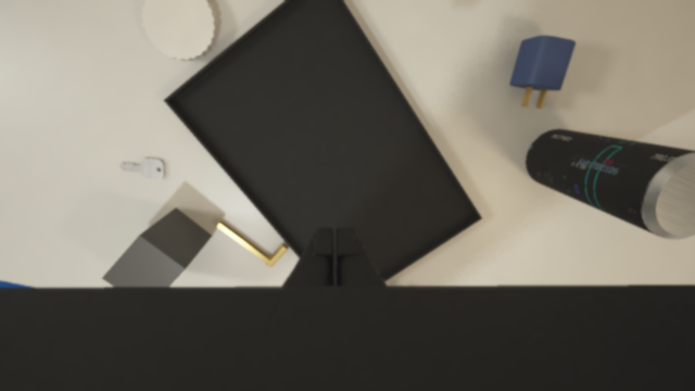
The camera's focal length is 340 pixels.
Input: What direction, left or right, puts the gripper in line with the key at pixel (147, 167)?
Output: left
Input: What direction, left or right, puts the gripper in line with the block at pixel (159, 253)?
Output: left
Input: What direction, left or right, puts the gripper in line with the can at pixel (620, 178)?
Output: right
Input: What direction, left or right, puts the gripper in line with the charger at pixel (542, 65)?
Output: right
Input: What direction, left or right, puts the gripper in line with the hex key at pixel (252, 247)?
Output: left
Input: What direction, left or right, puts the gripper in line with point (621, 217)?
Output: right
